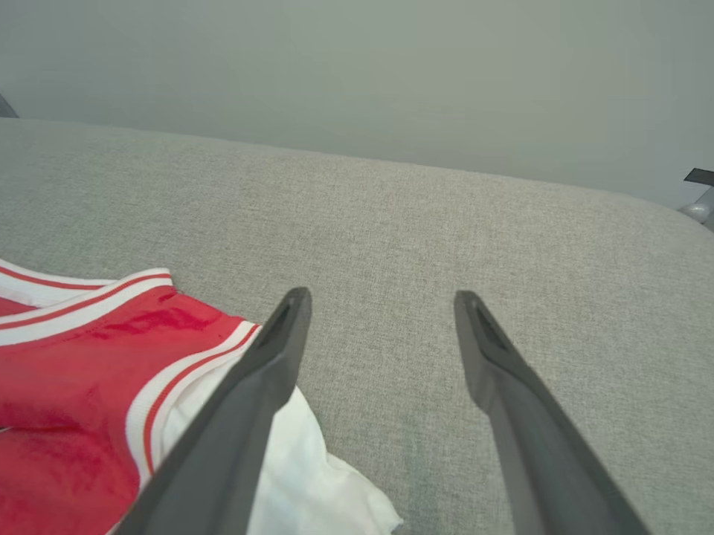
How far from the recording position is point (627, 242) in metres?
0.27

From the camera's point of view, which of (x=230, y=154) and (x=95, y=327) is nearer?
(x=95, y=327)

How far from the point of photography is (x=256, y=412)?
0.07 meters

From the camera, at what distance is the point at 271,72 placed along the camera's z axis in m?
0.48

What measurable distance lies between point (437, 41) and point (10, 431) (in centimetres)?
46.7

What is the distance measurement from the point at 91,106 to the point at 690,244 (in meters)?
0.83

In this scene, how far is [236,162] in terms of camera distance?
32.8 centimetres

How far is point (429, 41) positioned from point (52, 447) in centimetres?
45.8

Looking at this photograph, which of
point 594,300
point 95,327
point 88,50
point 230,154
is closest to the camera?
point 95,327

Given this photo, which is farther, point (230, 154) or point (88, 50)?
point (88, 50)

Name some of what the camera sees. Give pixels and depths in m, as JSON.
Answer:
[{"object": "garment", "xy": [42, 349], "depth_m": 0.191}]

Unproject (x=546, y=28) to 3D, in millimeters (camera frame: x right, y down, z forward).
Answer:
(190, -241, 355)

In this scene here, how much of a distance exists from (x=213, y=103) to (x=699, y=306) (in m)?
0.60

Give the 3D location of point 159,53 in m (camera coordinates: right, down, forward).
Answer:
(-0.269, -0.293, 0.497)

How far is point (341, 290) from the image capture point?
0.767ft

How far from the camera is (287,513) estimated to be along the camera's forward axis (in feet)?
0.49

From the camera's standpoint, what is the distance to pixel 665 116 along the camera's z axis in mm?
386

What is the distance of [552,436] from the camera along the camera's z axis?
0.06 metres
